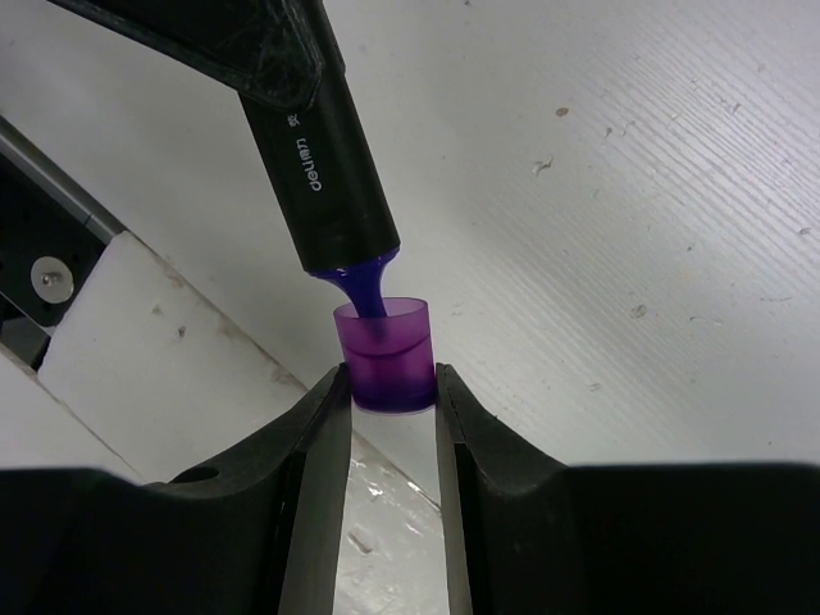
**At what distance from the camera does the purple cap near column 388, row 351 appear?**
13.4 cm.

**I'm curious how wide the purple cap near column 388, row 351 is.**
Around 2.4 cm across.

